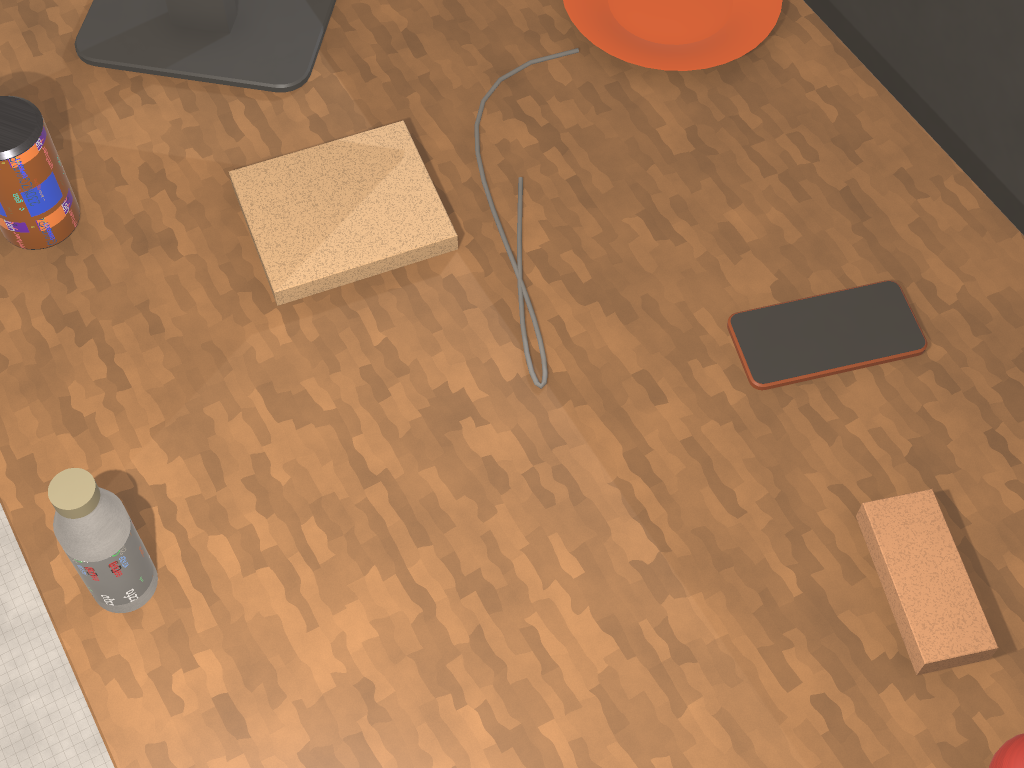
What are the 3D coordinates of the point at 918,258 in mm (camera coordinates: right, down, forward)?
(340, -105, 1196)

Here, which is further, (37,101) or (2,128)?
(37,101)

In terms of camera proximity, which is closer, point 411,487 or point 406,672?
point 406,672

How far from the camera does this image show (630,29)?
132.4 cm

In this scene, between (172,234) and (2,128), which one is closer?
(2,128)

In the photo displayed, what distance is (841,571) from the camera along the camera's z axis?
1.050 metres

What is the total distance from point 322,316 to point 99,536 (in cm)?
29.8

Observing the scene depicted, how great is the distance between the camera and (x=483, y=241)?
3.945 feet

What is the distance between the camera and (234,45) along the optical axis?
4.272 feet

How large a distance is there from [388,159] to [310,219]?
0.293 ft

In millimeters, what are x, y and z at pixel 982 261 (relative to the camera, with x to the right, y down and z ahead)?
(393, -102, 1195)

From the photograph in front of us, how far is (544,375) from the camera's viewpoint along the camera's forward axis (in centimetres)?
113.0

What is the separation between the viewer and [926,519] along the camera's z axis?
1.044 m

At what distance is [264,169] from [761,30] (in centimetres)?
47.0

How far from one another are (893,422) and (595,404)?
0.232 meters

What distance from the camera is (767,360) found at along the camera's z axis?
1134 mm

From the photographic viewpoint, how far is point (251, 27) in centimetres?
131.4
